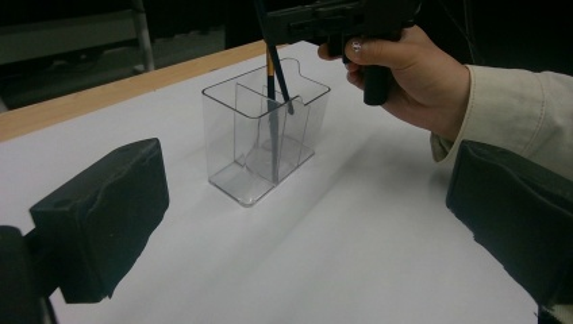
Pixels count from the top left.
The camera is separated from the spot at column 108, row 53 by 2074mm.
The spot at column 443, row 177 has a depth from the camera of 361mm.
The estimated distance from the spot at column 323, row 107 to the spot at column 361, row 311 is 196mm.
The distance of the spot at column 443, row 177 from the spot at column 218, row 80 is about 370mm.
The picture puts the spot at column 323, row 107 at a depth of 313mm.
